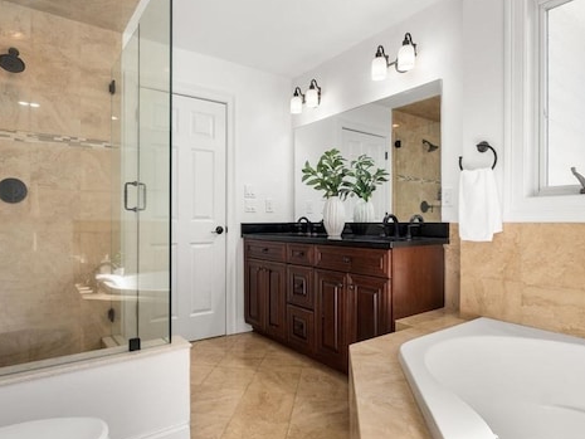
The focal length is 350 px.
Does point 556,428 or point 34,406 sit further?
point 556,428

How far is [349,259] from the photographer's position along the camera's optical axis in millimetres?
2092

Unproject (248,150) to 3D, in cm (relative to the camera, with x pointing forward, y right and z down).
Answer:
(308, -41, -62)

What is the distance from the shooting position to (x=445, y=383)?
1.28 m

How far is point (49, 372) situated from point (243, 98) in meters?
2.53

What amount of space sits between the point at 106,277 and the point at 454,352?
5.97 ft

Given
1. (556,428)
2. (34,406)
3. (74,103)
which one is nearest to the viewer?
(34,406)

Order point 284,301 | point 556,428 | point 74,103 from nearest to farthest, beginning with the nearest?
point 556,428, point 74,103, point 284,301

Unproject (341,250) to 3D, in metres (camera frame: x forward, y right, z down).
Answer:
(2.14, 0.29, 0.19)

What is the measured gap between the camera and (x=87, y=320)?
1868 mm

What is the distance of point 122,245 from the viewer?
1.88m

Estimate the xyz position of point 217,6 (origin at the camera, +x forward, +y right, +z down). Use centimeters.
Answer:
(217, -49, -135)

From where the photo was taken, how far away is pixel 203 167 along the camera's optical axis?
2.85 m

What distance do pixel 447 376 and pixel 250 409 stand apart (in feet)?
3.29

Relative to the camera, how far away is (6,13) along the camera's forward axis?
1731mm

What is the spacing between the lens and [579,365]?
4.50 feet

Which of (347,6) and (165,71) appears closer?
(165,71)

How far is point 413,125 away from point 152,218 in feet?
5.79

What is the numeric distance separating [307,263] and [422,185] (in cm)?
90

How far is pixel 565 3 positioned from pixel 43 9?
264cm

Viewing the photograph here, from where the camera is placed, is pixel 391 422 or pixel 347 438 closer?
pixel 391 422

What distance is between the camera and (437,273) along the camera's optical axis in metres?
2.12

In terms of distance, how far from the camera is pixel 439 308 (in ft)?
6.99
